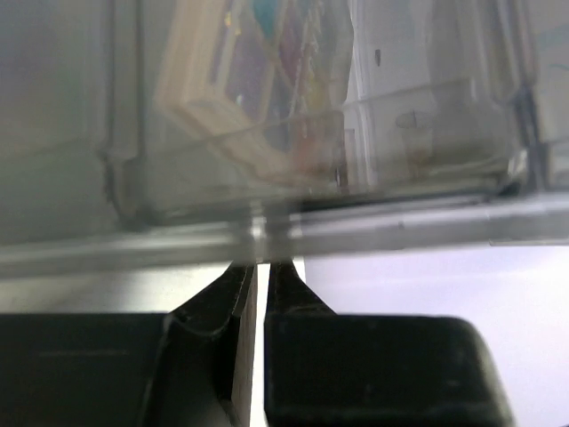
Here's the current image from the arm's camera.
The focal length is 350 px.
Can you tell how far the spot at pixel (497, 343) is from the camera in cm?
62.9
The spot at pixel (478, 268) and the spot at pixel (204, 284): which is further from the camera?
spot at pixel (478, 268)
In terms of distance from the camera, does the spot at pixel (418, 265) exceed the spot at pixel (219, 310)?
Yes
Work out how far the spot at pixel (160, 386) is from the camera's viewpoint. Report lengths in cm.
3.4
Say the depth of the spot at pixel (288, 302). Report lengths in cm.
8.7
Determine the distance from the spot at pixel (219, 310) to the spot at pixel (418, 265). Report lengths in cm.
67.6
